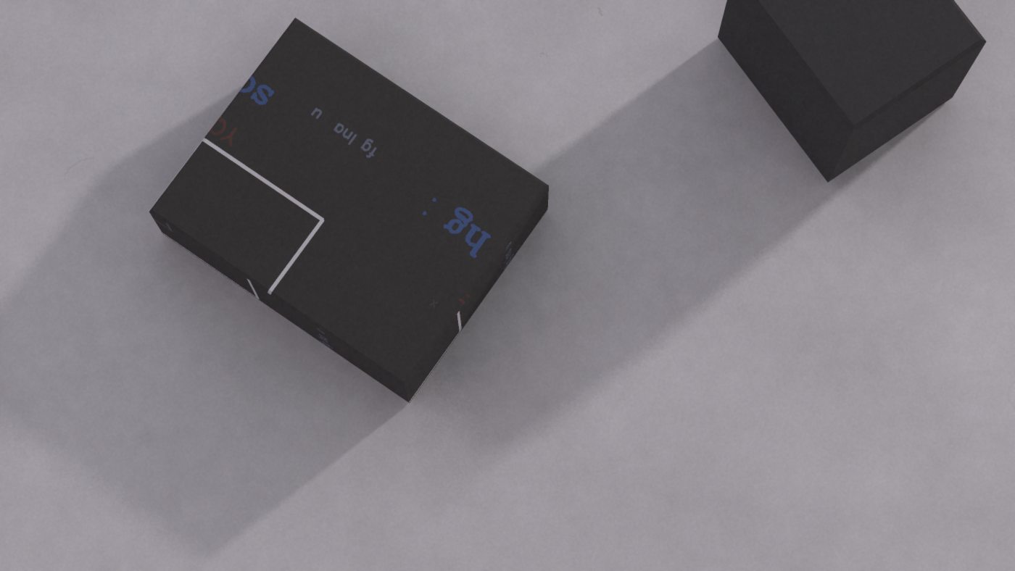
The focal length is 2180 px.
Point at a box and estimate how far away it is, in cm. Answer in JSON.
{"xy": [351, 209], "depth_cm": 61.1}
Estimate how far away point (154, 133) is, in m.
0.644
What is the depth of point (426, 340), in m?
0.602
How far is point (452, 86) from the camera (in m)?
0.647
